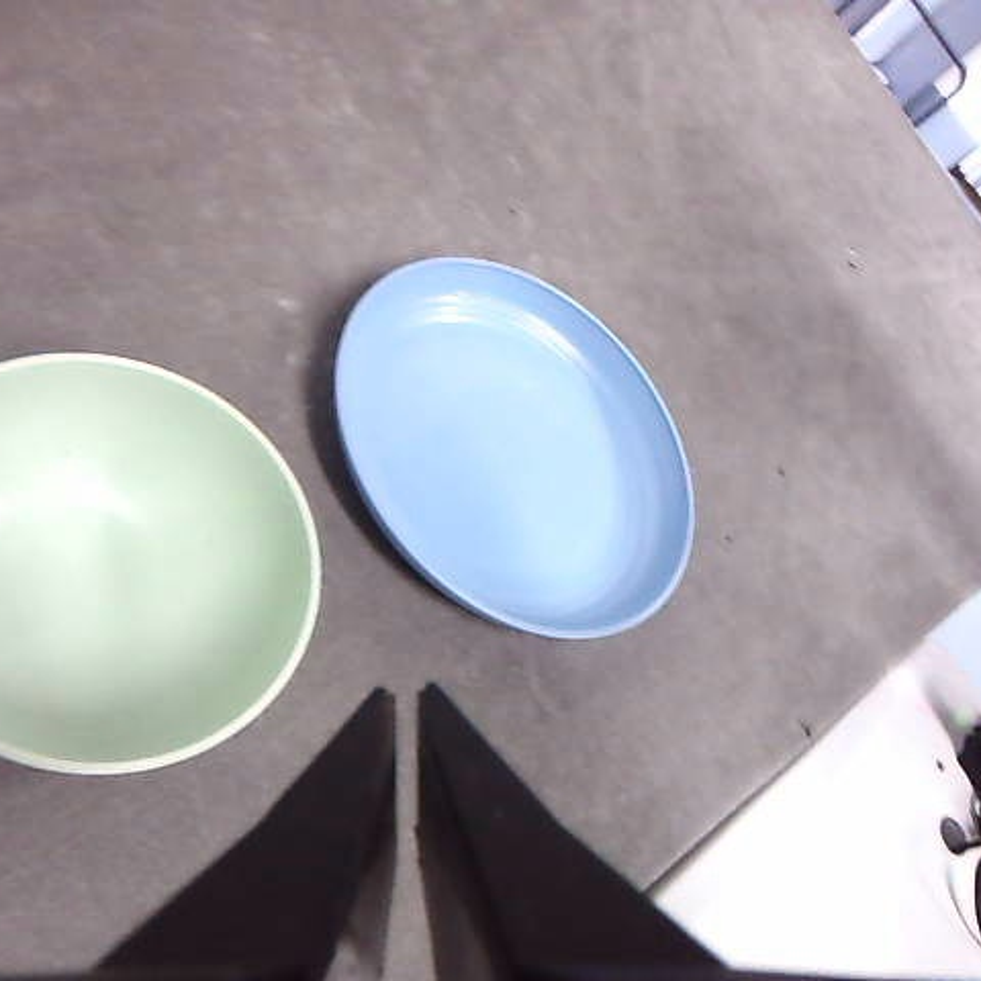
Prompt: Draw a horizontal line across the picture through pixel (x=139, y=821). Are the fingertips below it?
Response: no

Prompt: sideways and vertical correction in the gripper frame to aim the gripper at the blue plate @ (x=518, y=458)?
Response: right by 53 mm; down by 72 mm

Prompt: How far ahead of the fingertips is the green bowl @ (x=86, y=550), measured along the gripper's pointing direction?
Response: roughly 200 mm

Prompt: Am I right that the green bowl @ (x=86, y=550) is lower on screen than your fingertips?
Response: no

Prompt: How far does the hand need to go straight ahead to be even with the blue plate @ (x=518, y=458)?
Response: roughly 323 mm

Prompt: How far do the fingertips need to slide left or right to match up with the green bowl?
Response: left by 116 mm

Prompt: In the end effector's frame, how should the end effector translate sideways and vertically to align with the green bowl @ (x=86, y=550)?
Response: left by 116 mm; down by 66 mm

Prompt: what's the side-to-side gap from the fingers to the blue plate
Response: right by 53 mm

